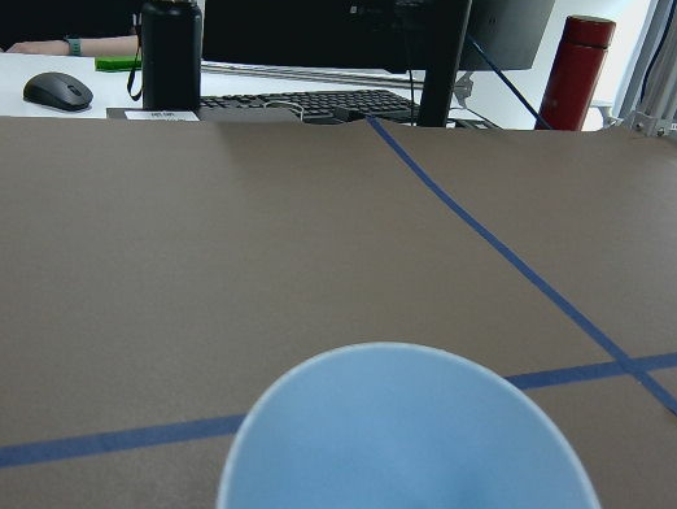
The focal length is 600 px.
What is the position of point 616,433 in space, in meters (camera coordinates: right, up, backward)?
(0.128, -0.082, -0.279)

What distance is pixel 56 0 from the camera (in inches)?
49.58

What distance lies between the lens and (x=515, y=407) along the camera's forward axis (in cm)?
18.0

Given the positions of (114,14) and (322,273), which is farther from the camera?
(114,14)

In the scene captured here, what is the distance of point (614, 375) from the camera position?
1.038ft

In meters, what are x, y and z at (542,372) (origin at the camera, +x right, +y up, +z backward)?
(0.105, -0.060, -0.310)

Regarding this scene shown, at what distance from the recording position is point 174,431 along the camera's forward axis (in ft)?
0.80

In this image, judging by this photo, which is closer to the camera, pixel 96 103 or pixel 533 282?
pixel 533 282

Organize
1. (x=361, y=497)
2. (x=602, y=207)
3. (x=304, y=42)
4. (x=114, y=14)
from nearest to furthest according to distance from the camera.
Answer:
(x=361, y=497)
(x=602, y=207)
(x=304, y=42)
(x=114, y=14)

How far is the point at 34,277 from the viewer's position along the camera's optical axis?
0.32m

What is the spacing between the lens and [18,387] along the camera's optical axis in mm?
252

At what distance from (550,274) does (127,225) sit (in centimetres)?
28.0

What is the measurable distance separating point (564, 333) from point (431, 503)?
182mm

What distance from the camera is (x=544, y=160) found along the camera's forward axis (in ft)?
2.02

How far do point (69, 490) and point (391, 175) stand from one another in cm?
36.9

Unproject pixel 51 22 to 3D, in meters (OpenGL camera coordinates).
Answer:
(-0.619, 0.499, -1.268)

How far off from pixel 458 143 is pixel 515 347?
13.51 inches

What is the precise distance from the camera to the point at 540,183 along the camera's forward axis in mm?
552

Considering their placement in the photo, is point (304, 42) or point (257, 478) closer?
point (257, 478)

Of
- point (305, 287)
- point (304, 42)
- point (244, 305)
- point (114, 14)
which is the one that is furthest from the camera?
point (114, 14)

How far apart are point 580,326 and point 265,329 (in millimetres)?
185

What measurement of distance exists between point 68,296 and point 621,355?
0.985 ft

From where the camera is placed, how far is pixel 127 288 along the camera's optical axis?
323 mm
